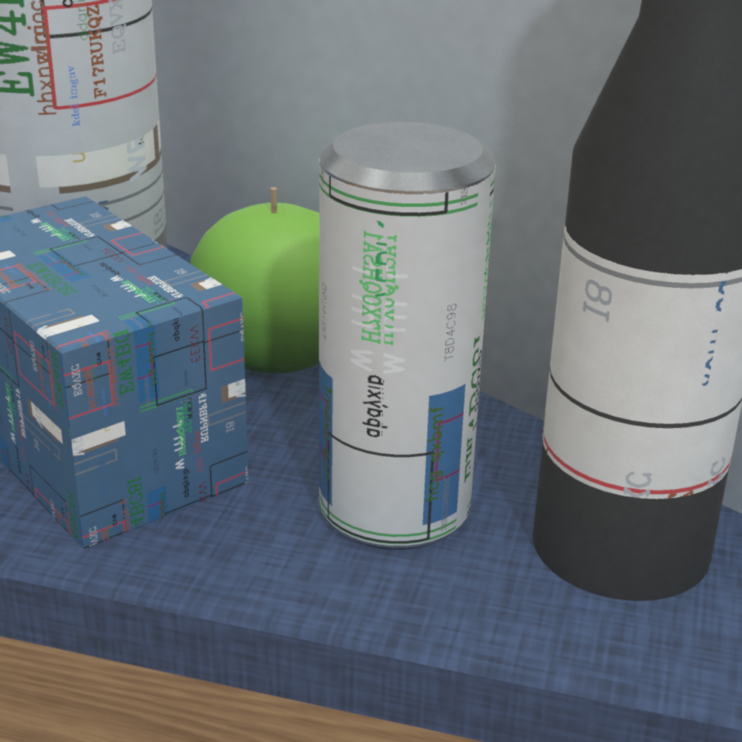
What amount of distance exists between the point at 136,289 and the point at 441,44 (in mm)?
148

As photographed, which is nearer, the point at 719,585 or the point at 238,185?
the point at 719,585

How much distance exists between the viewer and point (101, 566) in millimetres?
414

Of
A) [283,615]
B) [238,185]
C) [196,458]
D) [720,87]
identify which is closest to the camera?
[720,87]

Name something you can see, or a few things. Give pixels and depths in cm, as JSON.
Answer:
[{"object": "box", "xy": [115, 372], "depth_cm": 39.9}]

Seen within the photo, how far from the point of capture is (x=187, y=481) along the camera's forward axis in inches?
17.23

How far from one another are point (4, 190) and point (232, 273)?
0.330 feet

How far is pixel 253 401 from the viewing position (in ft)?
1.666

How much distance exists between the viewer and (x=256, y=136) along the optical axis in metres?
0.562

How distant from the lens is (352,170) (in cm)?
36.4

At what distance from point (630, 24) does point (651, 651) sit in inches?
7.87

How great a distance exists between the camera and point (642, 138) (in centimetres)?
33.9

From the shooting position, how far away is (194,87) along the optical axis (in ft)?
1.906

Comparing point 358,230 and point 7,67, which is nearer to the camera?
point 358,230

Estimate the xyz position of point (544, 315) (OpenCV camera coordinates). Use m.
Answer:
(0.066, -0.021, 0.480)

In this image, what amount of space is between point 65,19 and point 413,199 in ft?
0.624

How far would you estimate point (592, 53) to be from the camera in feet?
1.392

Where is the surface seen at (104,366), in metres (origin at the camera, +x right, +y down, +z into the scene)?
(-0.084, -0.001, 0.396)
